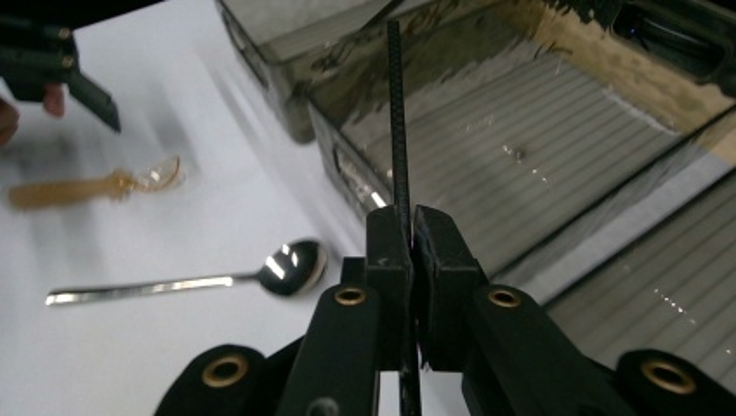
<question>What's the z-distance of the point at (665,342) from the camera? A rough figure will do. Answer in a sentence.</question>
<answer>In this image, the depth of the point at (665,342) is roughly 8 in.</answer>
<question>closer to camera: the point at (648,214) or the point at (479,325)? Answer in a sentence.</question>
<answer>Comparing the point at (648,214) and the point at (479,325), the smaller distance from the camera belongs to the point at (479,325).</answer>
<question>Can you tell if the point at (445,217) is more than 5.5 in away from the camera?</question>
<answer>Nope.</answer>
